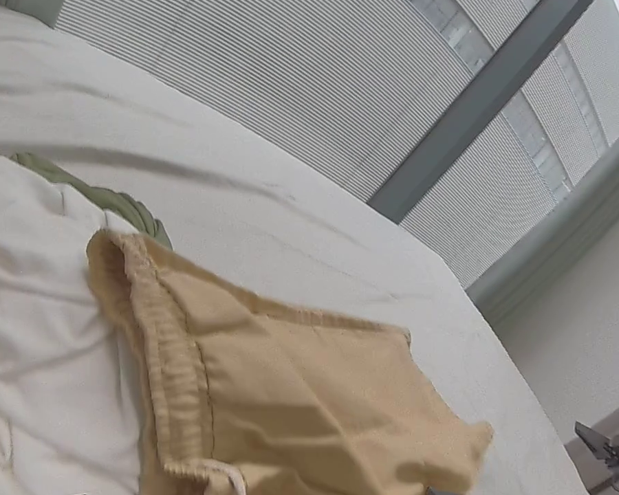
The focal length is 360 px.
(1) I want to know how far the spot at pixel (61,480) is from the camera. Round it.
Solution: 11 centimeters.
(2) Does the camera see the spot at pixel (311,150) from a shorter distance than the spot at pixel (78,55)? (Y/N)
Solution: N.
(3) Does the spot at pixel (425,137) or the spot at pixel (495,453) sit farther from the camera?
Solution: The spot at pixel (425,137).
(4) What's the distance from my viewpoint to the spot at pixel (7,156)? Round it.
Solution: 26 centimeters.
